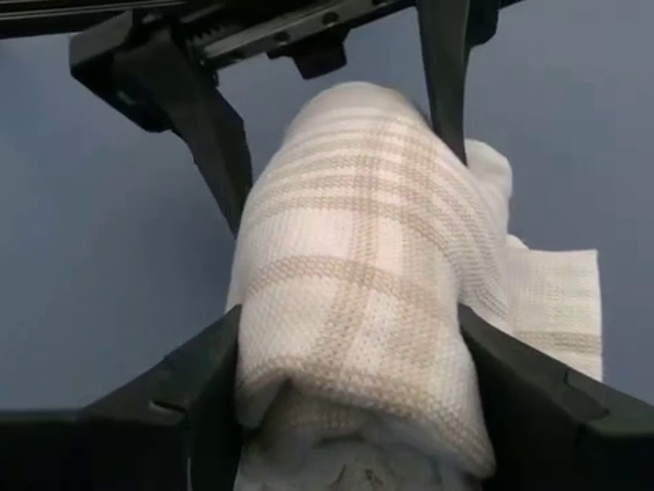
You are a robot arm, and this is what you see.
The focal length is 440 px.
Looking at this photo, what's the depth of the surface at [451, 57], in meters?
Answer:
about 0.137m
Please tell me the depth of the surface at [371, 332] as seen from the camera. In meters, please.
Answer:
about 0.078m
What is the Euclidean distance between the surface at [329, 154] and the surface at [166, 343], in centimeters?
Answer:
about 9.5cm
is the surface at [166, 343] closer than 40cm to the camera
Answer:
yep
